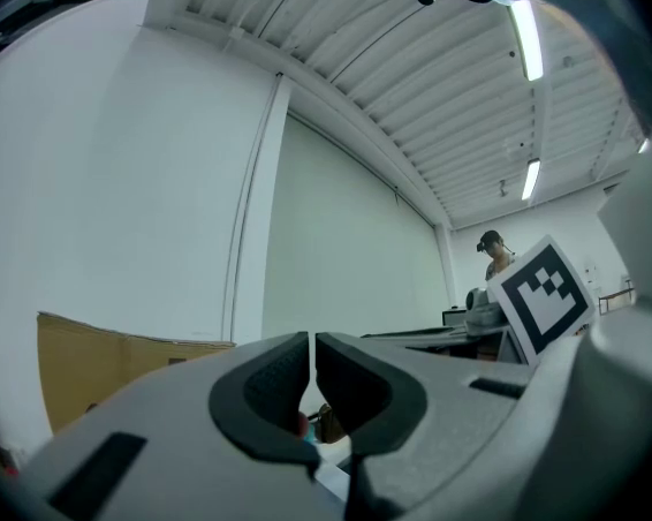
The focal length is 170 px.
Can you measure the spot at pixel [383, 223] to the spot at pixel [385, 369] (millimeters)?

Estimated: 1960 mm.

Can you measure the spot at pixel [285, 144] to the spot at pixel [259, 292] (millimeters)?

Estimated: 1138 mm.

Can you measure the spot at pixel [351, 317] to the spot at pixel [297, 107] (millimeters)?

Estimated: 1788 mm.

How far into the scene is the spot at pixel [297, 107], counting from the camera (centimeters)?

It's roughly 119.9 cm from the lens.

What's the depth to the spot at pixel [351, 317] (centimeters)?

That's 118.5 cm.

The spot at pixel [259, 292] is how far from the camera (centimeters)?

55.9 cm from the camera.

